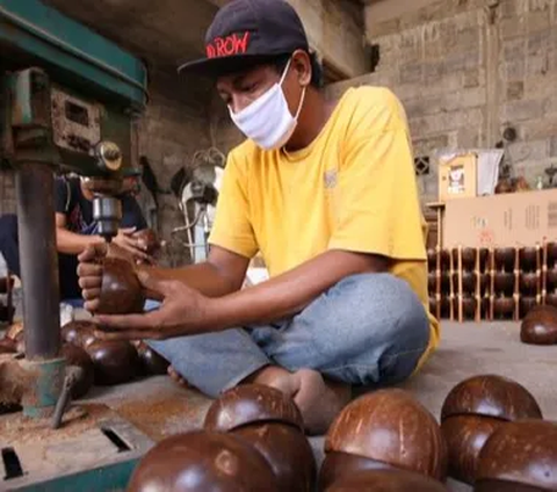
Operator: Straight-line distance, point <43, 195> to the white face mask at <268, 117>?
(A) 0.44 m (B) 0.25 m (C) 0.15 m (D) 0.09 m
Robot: A
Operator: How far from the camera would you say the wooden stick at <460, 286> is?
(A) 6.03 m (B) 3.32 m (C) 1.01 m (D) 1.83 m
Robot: B
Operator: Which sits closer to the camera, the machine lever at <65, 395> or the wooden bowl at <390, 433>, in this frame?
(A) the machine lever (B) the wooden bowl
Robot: B
